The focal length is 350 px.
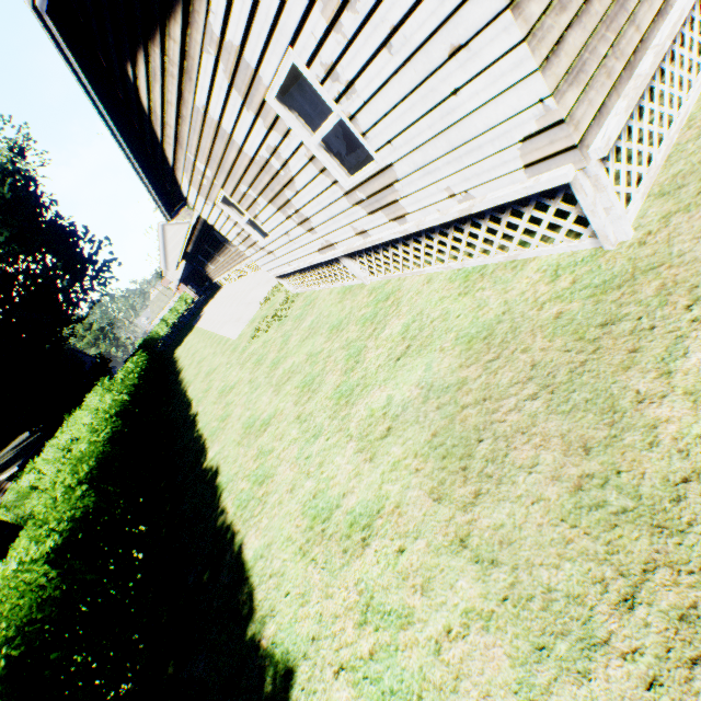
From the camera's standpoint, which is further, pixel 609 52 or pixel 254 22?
pixel 254 22

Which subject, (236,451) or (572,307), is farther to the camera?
(236,451)

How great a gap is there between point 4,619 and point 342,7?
24.2 feet

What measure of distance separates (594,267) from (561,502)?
247cm

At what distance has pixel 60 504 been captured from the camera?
22.5 feet

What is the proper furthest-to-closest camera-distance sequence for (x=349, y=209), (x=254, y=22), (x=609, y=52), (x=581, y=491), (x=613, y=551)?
(x=349, y=209) > (x=254, y=22) > (x=609, y=52) > (x=581, y=491) > (x=613, y=551)

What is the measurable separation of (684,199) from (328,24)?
12.5 ft

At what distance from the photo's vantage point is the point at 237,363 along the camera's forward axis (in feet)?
40.5

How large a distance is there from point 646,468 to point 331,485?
3310 mm

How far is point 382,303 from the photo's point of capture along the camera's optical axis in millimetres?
6781

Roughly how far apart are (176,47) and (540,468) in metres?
6.84

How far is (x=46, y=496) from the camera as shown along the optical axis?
24.6 feet

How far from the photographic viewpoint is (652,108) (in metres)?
3.70

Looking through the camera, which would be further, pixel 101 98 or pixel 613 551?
pixel 101 98

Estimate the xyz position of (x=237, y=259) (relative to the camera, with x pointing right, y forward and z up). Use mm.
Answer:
(-7596, 23484, 6128)

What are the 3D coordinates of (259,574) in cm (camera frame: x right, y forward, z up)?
(-119, 455, -291)

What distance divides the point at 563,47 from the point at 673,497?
3414 millimetres

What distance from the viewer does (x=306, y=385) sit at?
705cm

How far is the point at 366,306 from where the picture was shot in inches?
287

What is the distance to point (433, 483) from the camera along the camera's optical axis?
3.48 metres

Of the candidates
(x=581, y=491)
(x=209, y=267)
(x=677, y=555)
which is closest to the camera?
(x=677, y=555)

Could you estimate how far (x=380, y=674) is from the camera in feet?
9.05

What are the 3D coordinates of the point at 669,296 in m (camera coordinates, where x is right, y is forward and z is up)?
(2.66, 2.92, 0.45)
